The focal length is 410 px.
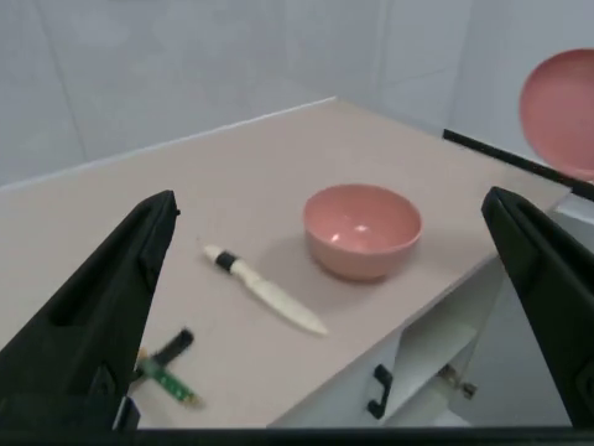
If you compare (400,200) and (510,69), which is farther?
(510,69)

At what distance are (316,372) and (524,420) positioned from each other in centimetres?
77.1

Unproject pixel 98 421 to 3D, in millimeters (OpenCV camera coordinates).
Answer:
(-32, 32, 63)

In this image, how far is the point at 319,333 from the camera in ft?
1.392

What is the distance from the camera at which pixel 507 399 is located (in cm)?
90.0

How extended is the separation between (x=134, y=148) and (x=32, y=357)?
77.6cm

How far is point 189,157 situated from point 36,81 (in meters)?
0.268

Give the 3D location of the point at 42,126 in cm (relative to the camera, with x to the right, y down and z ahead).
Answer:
(-41.6, -15.7, 66.0)

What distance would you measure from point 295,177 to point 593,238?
0.510 metres

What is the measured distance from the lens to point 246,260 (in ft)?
1.739

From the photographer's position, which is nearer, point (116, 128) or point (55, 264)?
point (55, 264)

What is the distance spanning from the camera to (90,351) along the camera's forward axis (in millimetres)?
75

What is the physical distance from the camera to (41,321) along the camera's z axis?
7.8 centimetres

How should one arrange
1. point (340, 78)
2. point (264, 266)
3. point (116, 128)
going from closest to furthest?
point (264, 266) < point (116, 128) < point (340, 78)

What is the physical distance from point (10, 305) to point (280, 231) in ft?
1.121

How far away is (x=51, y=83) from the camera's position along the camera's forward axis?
0.636m

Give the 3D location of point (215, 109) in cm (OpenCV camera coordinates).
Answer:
(-17.0, -23.7, 84.5)

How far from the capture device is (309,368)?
392 millimetres

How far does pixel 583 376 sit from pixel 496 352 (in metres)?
0.908

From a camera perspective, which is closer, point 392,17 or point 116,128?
point 116,128

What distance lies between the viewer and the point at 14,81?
0.605m

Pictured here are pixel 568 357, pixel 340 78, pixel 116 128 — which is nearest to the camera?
pixel 568 357

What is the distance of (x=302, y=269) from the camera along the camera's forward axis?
0.514m
